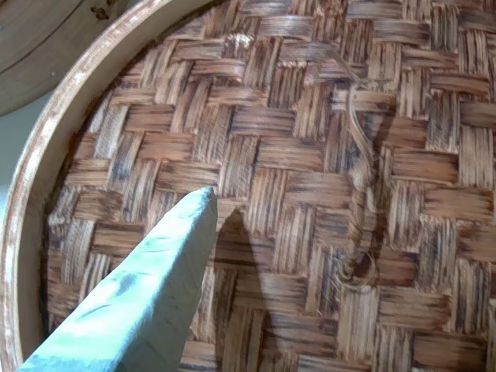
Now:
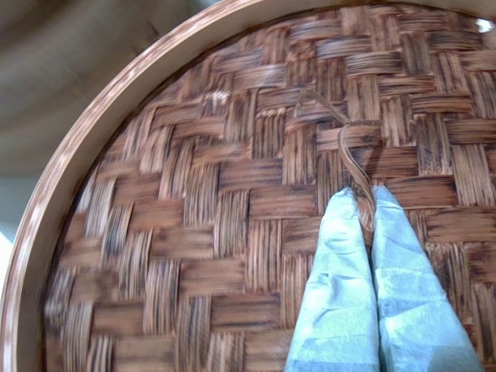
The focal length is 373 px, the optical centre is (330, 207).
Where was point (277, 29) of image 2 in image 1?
out of view
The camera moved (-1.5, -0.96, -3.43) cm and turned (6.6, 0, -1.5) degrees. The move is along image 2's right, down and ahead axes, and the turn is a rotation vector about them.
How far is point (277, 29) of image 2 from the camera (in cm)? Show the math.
In image 1: out of view, so can't triangulate
Depth ≈ 19.7 cm
